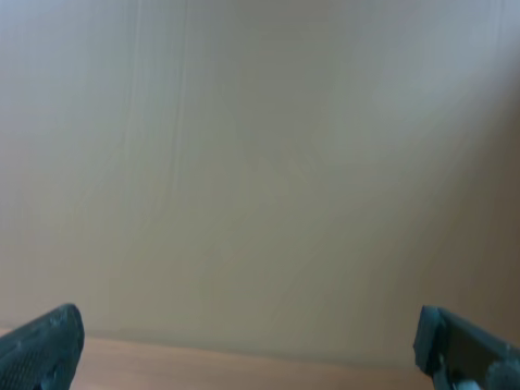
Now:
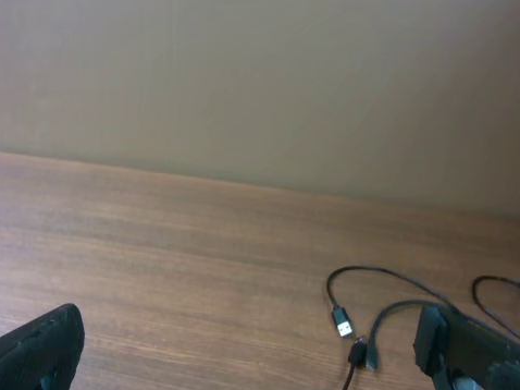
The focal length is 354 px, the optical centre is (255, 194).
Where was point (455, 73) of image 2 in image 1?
[411, 247]
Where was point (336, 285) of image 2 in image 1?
out of view
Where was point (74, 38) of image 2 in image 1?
[83, 227]
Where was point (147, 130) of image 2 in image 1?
[141, 304]
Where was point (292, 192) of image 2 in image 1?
[279, 361]
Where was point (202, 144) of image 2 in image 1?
[193, 316]
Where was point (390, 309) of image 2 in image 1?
out of view
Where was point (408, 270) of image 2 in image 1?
out of view
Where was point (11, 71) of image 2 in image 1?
[22, 254]
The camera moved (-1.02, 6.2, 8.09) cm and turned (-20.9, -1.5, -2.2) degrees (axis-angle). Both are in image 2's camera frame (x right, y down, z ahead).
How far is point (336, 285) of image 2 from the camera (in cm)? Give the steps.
In image 1: out of view, so can't triangulate
Depth ≈ 40.7 cm
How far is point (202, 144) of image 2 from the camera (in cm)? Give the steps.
In image 1: (193, 316)
Lens distortion: small
With the camera's turn undone = (193, 316) rotated by (20.9, 1.5, 2.2) degrees = (204, 180)
Shift in y = 180 - 144 = 36 px
Pixels from centre = 180 - 194 = -14 px
Depth = (focal length * move down - pixels from centre * move ahead) / shift = (354 * 6.2 - (-14) * 8.09) / 36 = (2194.8 - (-113.26)) / 36 = 2308.06 / 36 = 64.1 cm
